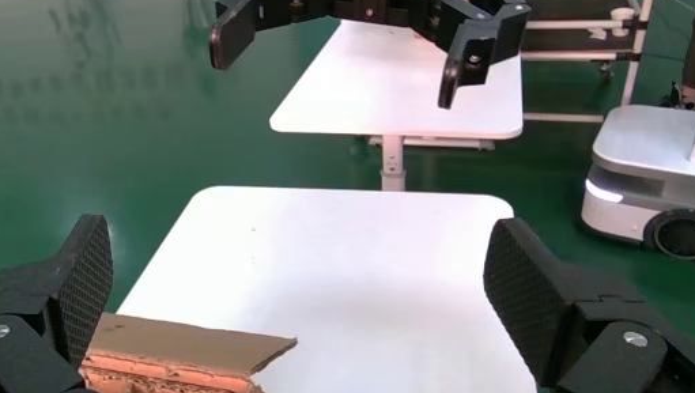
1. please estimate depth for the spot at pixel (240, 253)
98.7 cm
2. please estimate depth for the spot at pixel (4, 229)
230.5 cm
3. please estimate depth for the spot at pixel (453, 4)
28.8 cm
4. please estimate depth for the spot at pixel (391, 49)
189.4 cm
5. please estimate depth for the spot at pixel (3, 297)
11.0 cm
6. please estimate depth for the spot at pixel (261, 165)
280.8 cm
